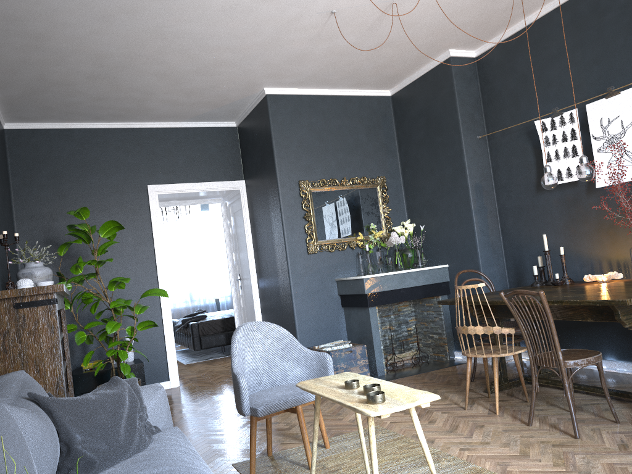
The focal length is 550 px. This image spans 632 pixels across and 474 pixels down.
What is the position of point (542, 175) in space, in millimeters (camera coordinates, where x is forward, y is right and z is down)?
(4754, 1965, -609)

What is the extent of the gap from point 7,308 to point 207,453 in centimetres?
153

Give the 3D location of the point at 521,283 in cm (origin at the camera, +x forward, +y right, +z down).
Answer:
(509, 192, 35)

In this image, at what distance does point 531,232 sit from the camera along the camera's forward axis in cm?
493

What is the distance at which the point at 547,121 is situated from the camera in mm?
4524

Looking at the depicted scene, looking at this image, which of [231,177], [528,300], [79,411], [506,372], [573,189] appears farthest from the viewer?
[231,177]

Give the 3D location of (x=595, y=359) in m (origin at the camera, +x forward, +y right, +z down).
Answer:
(3.04, 1.56, 0.63)

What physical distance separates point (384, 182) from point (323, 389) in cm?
397

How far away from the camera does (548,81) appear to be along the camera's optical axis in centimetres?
460

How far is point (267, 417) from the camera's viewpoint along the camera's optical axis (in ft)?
10.0

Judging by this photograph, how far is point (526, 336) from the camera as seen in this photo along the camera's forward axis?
10.5ft

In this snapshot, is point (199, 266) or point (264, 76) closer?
point (264, 76)

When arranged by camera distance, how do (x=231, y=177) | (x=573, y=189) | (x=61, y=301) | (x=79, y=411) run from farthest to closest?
(x=231, y=177) > (x=573, y=189) > (x=61, y=301) > (x=79, y=411)

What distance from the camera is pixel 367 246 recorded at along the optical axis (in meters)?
5.73

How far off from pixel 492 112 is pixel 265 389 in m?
3.52

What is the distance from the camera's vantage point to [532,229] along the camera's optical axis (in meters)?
4.91

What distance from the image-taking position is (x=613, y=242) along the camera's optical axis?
13.8 feet

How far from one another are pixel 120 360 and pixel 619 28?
4815 mm

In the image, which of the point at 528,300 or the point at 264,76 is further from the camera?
the point at 264,76

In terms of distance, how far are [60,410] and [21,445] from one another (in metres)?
0.58

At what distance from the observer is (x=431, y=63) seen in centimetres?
547

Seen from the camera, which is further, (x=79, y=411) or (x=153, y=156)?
(x=153, y=156)

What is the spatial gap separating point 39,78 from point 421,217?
3882 mm
